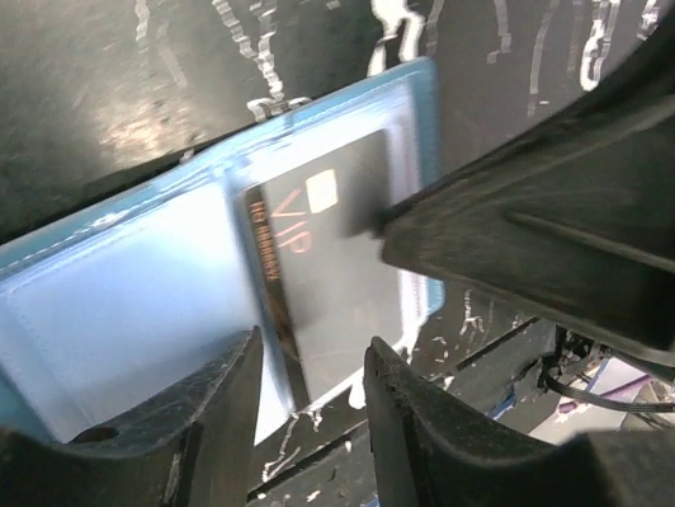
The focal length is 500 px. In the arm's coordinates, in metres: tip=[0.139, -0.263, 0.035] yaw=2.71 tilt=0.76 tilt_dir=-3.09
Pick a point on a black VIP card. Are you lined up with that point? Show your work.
Black VIP card: pixel (330, 289)
Going straight down, the gripper lands at: (285, 327)
Error right in the picture ≈ 0.017 m
Error up in the picture ≈ 0.008 m
Picture right, in the arm's axes = (cos(yaw), sin(yaw)) = (cos(2.71), sin(2.71)) = (-0.908, 0.418)
Picture up, in the arm's axes = (-sin(yaw), cos(yaw)) = (-0.418, -0.908)
Move = error right · picture right + error up · picture up = 0.017 · (-0.908, 0.418) + 0.008 · (-0.418, -0.908) = (-0.019, 0.000) m
New position = tip + move = (0.139, -0.263) + (-0.019, 0.000) = (0.120, -0.263) m
Distance to move = √((-0.019)² + 0.000²) = 0.019 m
Lined up (within 0.02 m)? 0.019 < 0.02, so yes
